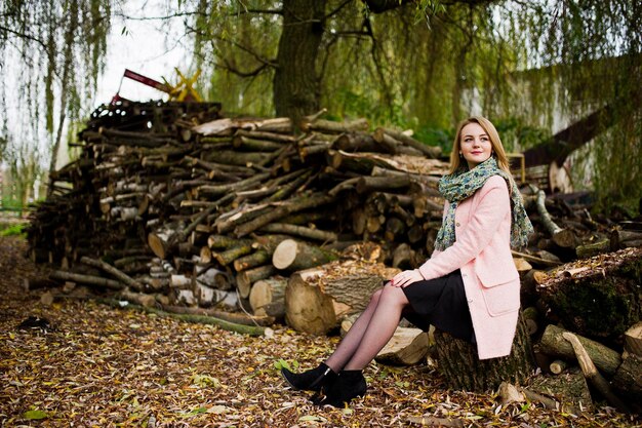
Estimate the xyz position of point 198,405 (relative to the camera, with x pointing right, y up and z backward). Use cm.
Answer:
(-65, -102, -294)

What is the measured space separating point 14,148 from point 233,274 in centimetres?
248

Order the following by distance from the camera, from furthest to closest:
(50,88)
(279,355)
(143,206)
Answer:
(143,206) > (50,88) > (279,355)

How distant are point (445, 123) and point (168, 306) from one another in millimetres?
5145

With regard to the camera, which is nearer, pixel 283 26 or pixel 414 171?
pixel 414 171

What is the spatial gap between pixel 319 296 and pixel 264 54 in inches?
223

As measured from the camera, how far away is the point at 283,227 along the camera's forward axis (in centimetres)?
538

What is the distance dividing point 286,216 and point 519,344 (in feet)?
9.62

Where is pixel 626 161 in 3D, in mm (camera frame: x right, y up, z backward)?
(2842, 487, -5137)

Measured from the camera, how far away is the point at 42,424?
8.63 ft

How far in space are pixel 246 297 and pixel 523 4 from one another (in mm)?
4602

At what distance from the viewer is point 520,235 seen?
10.2 ft

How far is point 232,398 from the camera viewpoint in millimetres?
3045

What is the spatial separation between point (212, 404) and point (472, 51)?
6194mm

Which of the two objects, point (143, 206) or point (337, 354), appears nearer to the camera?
point (337, 354)

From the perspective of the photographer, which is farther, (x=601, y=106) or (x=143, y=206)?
(x=143, y=206)

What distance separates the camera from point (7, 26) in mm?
4441

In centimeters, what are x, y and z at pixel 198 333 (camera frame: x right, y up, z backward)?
(-101, -98, -455)

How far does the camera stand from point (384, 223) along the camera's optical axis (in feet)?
16.5

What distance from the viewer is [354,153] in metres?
5.55

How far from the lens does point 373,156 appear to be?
545 centimetres

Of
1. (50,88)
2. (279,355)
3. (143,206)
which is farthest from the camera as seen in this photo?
(143,206)

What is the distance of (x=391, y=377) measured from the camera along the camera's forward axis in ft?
11.1
